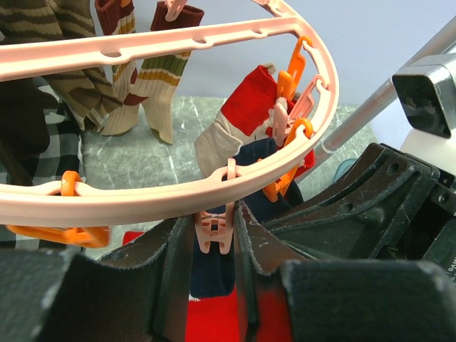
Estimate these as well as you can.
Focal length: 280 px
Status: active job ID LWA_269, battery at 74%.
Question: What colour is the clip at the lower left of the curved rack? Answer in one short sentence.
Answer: The clip at the lower left is orange.

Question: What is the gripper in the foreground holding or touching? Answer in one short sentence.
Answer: It is gripping a pink plastic clip on the hanging rack.

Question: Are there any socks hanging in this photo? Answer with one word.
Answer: Yes

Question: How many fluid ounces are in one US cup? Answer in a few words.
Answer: 8 fluid ounces

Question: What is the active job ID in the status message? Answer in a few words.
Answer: LWA_269

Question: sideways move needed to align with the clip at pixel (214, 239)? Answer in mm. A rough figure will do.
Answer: Left: 1 mm.

